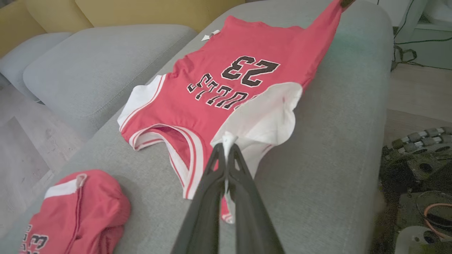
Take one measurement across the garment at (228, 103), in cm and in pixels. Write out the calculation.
Real size: about 33.9 cm
Endpoints: (168, 150), (338, 21)
Size in the image = sqrt((338 - 168)^2 + (150 - 21)^2) = 213 px
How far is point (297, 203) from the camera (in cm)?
19.9
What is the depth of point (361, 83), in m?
0.288
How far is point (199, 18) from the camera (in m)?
0.705
